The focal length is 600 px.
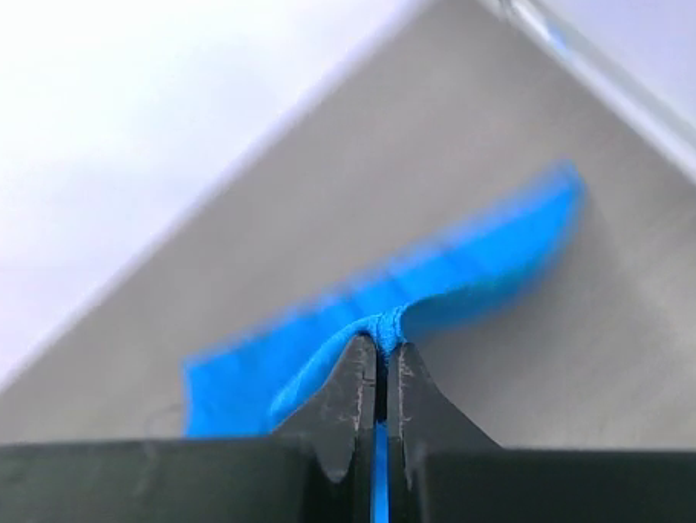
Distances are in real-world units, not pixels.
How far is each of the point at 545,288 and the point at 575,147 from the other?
0.14m

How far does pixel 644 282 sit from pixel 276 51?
0.47 m

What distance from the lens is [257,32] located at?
2.191ft

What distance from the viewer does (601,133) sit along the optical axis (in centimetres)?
53.6

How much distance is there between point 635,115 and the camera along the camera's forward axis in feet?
1.72

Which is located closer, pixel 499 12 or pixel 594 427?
pixel 594 427

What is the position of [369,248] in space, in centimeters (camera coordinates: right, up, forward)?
(2.3, 1.3, 62.7)

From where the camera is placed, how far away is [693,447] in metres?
0.41

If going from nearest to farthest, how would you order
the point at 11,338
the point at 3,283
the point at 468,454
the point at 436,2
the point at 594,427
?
the point at 468,454 → the point at 594,427 → the point at 436,2 → the point at 3,283 → the point at 11,338

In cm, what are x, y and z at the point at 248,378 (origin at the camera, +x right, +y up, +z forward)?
(-10.3, -12.3, 63.7)

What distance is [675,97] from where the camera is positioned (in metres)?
0.52

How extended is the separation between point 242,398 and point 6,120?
1.185 ft

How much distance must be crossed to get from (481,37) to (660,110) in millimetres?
212

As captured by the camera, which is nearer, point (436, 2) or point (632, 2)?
point (632, 2)

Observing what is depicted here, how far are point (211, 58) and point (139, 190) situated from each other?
0.19 meters

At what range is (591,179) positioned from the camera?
0.53 meters

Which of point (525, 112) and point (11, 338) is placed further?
point (11, 338)

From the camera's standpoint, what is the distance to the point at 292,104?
75.5cm

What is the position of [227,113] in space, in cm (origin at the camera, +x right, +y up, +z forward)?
(-14.0, 17.3, 72.3)

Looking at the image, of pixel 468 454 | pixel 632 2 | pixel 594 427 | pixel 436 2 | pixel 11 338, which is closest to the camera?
pixel 468 454

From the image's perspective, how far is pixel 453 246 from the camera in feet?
1.87

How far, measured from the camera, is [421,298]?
56.2 centimetres
